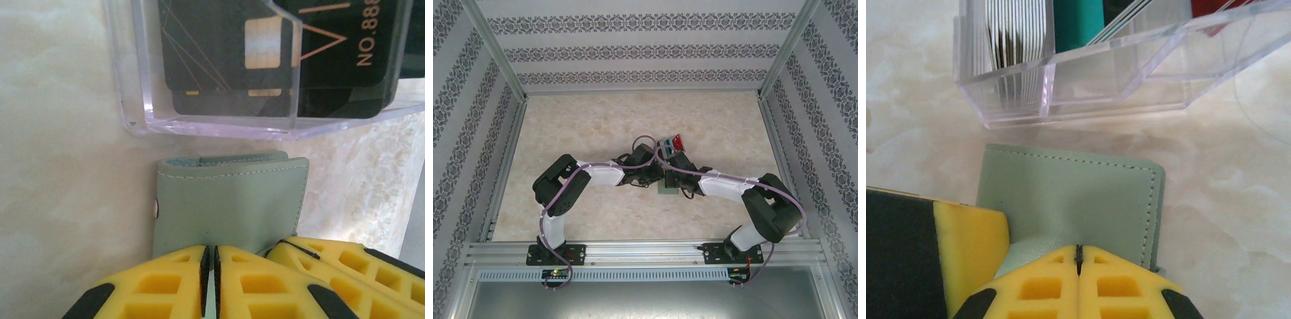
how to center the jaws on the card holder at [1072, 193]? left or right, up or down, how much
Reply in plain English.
Jog 0.3 cm left and 2.0 cm up.
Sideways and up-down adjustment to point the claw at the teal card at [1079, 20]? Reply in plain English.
Adjust 0.0 cm left and 7.7 cm up.
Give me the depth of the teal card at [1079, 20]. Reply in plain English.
That's 7.8 cm.
